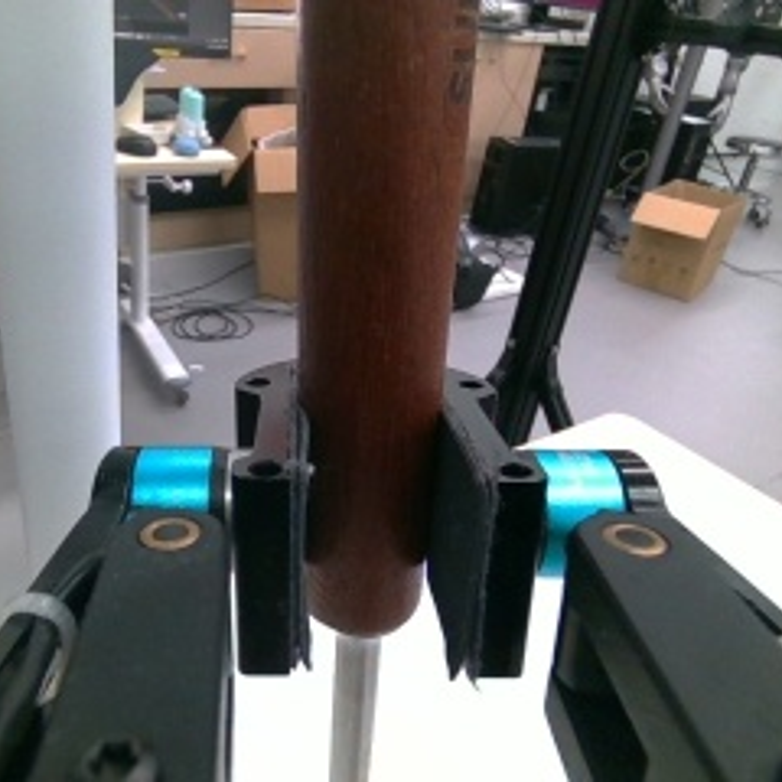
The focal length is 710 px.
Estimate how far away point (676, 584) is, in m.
0.064
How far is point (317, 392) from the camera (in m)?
0.091
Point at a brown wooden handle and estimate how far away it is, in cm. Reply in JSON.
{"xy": [389, 53], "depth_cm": 7.4}
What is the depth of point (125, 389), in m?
1.883
